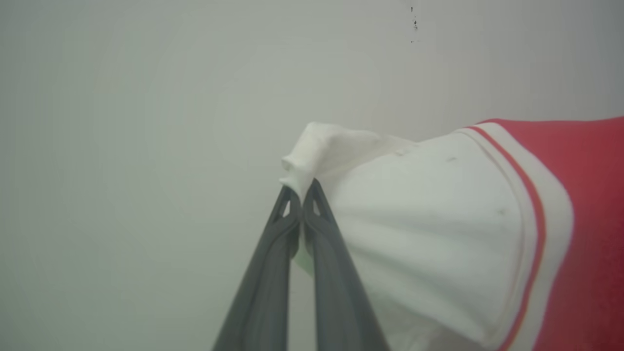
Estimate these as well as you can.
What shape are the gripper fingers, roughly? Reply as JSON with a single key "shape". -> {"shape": "long and tapered"}
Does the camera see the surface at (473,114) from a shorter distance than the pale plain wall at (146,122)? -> yes
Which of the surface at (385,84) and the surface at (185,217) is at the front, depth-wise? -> the surface at (385,84)
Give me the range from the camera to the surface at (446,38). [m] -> ~0.281 meters
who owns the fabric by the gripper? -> Can't tell who owns it from a photo.
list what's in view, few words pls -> gripper fingers, red and white cloth, pale plain background
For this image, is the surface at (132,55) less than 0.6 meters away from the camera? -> yes
